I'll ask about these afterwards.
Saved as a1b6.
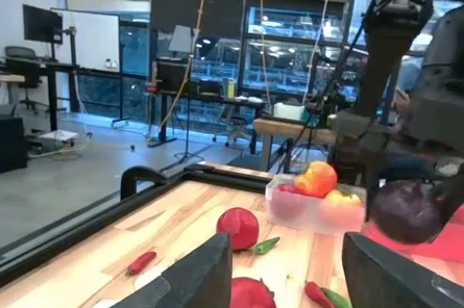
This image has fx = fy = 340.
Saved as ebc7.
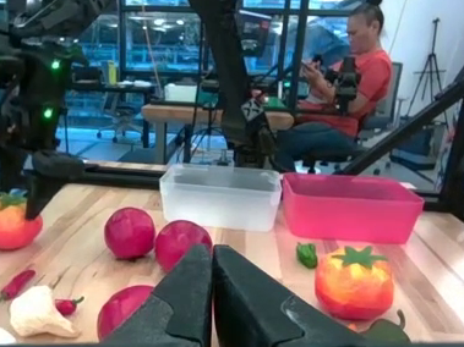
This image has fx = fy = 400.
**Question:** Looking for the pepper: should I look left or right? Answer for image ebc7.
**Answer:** Left

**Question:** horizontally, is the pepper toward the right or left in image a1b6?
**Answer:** Right

